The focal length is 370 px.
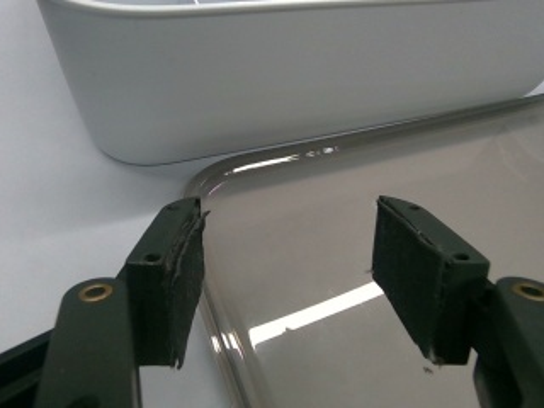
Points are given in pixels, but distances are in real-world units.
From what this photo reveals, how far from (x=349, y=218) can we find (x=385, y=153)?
0.053 meters

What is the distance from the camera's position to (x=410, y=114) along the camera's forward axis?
21.7 centimetres

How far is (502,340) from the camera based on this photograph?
64 millimetres

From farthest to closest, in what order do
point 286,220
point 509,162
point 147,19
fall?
point 509,162
point 286,220
point 147,19

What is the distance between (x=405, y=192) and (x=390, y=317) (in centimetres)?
6.9

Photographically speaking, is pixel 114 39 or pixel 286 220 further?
pixel 286 220

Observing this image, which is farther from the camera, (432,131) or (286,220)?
(432,131)

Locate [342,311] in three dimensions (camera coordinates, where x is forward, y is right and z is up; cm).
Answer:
(14.6, 2.7, -4.2)

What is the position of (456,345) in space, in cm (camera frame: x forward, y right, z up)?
(7.8, 3.8, -3.0)

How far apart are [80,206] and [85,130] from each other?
0.158 feet

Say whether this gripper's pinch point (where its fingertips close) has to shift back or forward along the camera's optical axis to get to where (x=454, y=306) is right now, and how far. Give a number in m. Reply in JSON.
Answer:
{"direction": "back", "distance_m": 0.039}

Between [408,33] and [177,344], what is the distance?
15.5cm

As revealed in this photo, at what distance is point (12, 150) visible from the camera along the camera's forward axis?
0.547 ft

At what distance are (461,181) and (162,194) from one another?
0.157m

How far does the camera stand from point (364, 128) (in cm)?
21.0

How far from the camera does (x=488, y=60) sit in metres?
0.203

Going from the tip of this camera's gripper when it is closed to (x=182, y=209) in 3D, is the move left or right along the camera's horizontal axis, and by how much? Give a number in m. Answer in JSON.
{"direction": "left", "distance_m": 0.026}

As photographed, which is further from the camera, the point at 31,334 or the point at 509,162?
the point at 509,162

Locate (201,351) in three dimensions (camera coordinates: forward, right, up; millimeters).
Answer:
(128, -25, -51)

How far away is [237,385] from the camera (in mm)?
123

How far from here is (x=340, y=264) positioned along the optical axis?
15.9 centimetres

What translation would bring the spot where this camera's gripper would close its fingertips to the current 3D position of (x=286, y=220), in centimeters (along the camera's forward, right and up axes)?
(5.4, 0.3, 0.0)

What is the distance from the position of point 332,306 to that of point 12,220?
13.5 centimetres

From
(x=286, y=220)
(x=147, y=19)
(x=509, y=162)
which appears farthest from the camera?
(x=509, y=162)

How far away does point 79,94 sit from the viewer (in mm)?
141

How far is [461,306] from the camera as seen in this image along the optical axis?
0.075 metres

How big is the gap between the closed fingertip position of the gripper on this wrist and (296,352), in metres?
0.050
